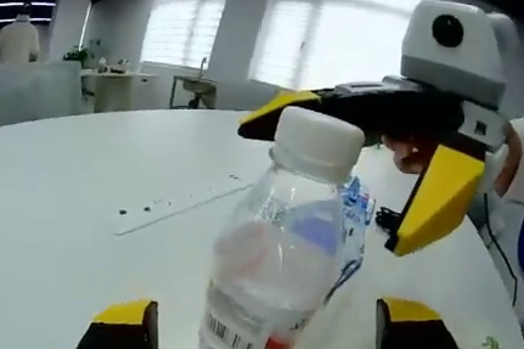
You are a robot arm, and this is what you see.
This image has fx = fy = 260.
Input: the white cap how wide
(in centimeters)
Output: 2.1
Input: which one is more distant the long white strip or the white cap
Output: long white strip
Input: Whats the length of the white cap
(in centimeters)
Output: 3.1
